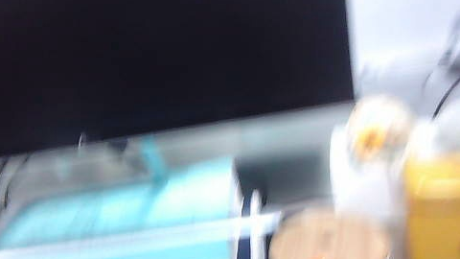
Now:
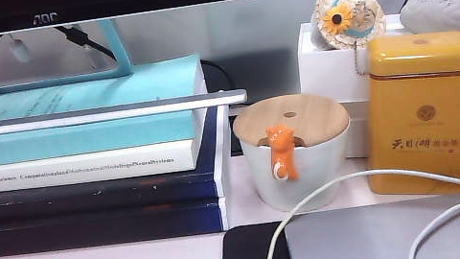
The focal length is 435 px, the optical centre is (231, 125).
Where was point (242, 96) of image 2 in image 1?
[278, 217]
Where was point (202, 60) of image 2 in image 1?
[235, 160]
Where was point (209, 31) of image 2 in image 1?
[241, 130]
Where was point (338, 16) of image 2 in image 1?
[373, 134]
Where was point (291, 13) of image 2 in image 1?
[322, 113]
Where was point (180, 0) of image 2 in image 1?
[215, 122]
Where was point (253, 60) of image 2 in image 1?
[285, 158]
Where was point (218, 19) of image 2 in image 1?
hidden
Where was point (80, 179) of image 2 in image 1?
out of view
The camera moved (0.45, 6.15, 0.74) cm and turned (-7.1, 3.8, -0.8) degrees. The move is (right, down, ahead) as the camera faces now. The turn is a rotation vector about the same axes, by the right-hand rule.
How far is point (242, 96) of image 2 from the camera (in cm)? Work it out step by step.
In image 1: (278, 217)
Lens distortion: small
Without the rotation = (278, 217) rotated by (7.1, -3.8, 0.8) degrees = (247, 162)
Parallax in y = 162 - 96 = 66 px
Pixels from centre = 162 - 125 = 37 px
Depth = (focal length * move down - pixels from centre * move ahead) / parallax = (435 * 6.15 - 37 * 0.74) / 66 = (2675.25 - 27.38) / 66 = 2647.87 / 66 = 40.1 cm
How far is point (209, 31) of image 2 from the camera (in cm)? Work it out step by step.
In image 1: (241, 130)
Lens distortion: small
Without the rotation = (241, 130) rotated by (7.1, -3.8, 0.8) degrees = (212, 76)
Parallax in y = 76 - 31 = 45 px
Pixels from centre = 76 - 125 = -49 px
Depth = (focal length * move down - pixels from centre * move ahead) / parallax = (435 * 6.15 - (-49) * 0.74) / 45 = (2675.25 - (-36.26)) / 45 = 2711.51 / 45 = 60.3 cm
